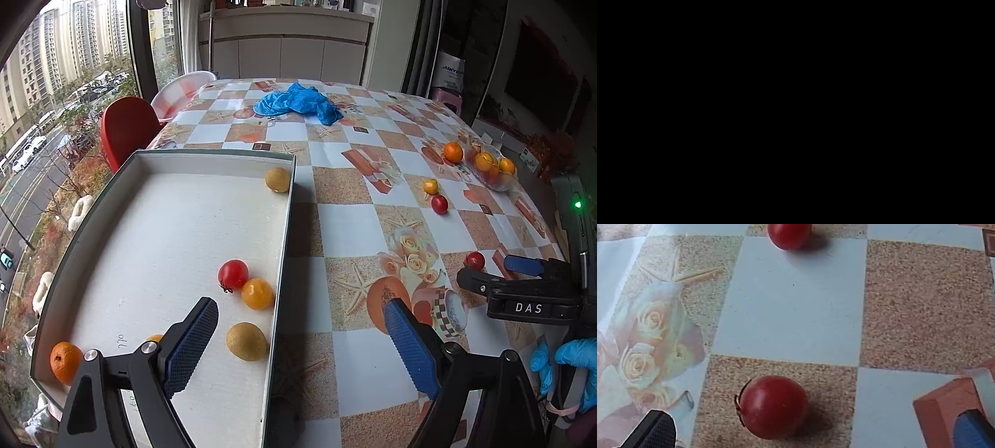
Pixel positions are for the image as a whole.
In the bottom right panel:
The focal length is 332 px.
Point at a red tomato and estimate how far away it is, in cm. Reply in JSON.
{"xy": [774, 407], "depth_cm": 10.7}
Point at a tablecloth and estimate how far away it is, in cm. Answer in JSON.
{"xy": [929, 301], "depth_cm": 14.1}
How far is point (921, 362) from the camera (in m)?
0.129
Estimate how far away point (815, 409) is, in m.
0.124
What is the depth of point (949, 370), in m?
0.126
